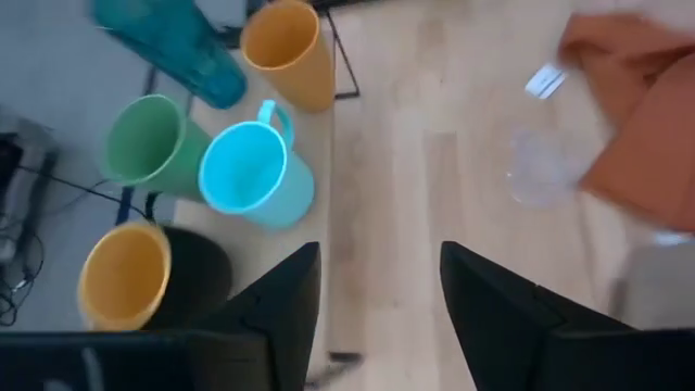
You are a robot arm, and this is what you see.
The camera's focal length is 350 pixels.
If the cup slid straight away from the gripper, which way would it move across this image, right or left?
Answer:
left
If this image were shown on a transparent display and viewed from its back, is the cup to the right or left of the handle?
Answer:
right
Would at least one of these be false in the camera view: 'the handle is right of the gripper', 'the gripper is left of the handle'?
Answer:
yes
